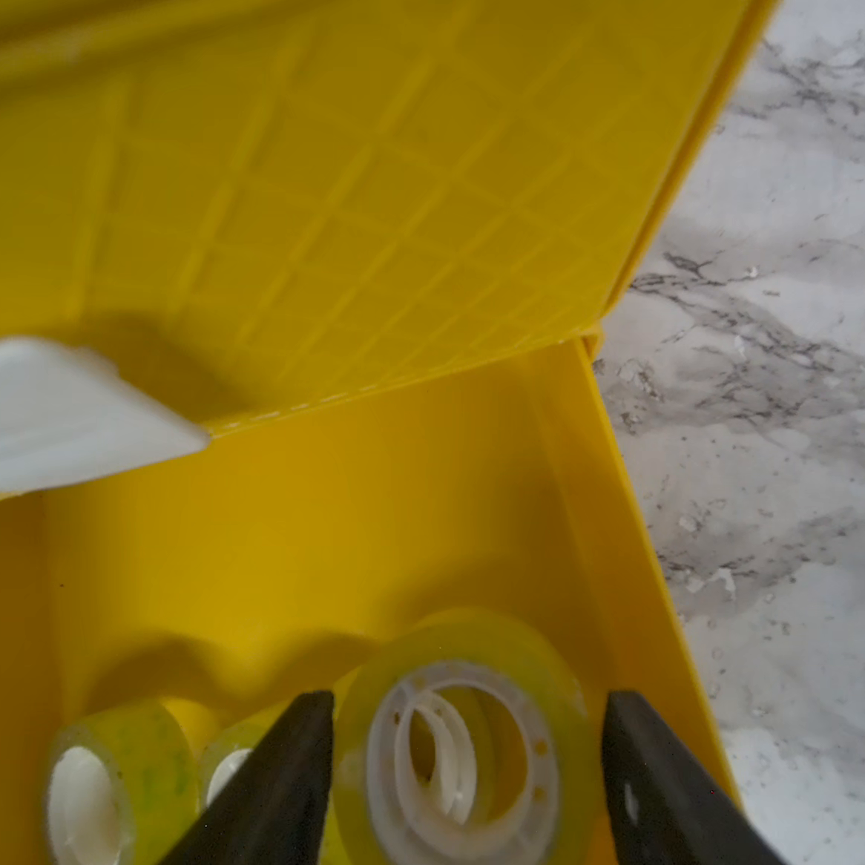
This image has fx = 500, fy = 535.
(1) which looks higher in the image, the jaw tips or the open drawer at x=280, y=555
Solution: the open drawer at x=280, y=555
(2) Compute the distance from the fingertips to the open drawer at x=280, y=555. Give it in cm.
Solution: 9.5 cm
